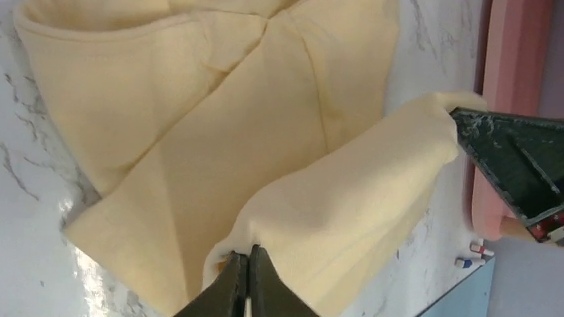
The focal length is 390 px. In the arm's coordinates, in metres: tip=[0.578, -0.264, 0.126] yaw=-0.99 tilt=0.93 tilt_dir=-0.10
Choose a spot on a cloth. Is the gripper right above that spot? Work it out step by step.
Cloth: pixel (194, 83)
Going straight down, the gripper lands at: (136, 210)
Offset right in the image: about 0.040 m
Offset up in the image: about 0.072 m
Image right, in the arm's axes = (cos(yaw), sin(yaw)) = (cos(-0.99), sin(-0.99)) = (0.549, -0.836)
Image up, in the arm's axes = (-sin(yaw), cos(yaw)) = (0.836, 0.549)
Move = offset right * image right + offset up * image up = 0.040 * (0.549, -0.836) + 0.072 * (0.836, 0.549) = (0.082, 0.006) m
Target = tip + move = (0.578, -0.264) + (0.082, 0.006) = (0.660, -0.258) m
Length of the move = sqrt(0.082^2 + 0.006^2) = 0.082 m
Lined up (within 0.02 m)? 0.082 >= 0.02, so no
